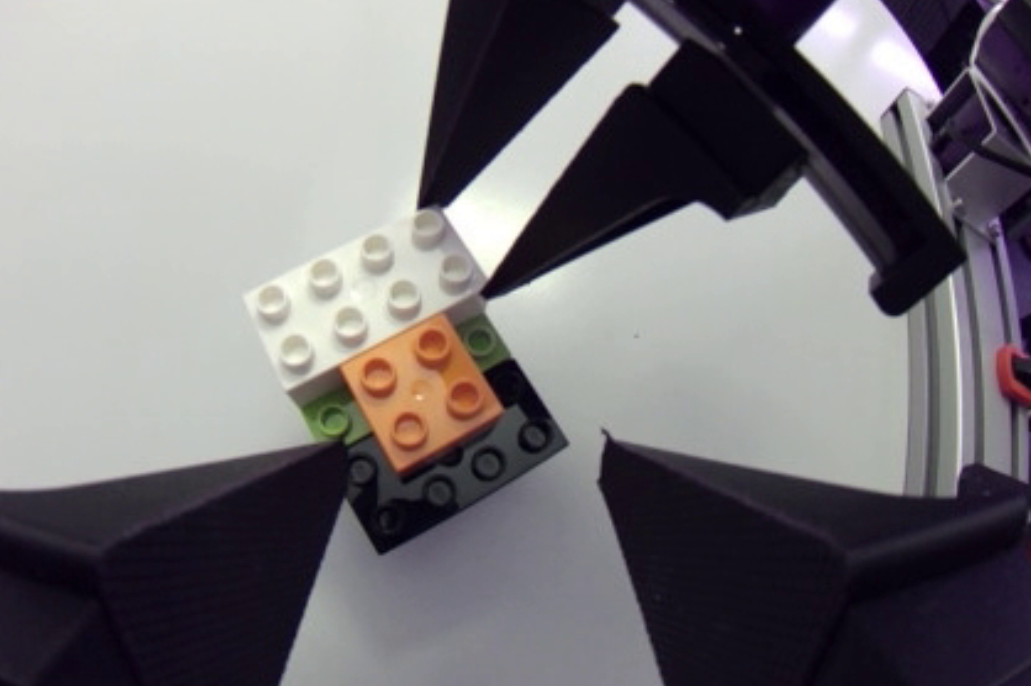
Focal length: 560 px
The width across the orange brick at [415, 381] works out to 3.1cm.
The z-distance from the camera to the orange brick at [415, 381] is 14.0cm.
